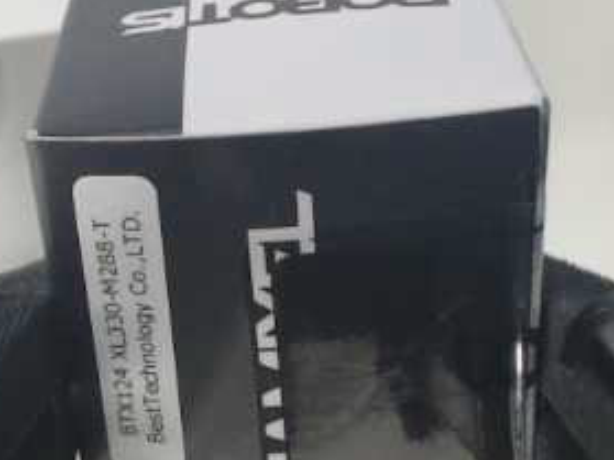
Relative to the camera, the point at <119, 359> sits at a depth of 5.4 inches.
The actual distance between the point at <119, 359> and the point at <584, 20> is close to 10.4 inches.
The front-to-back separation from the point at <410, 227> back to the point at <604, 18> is 9.7 inches.
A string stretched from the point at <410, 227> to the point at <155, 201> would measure 0.9 inches.
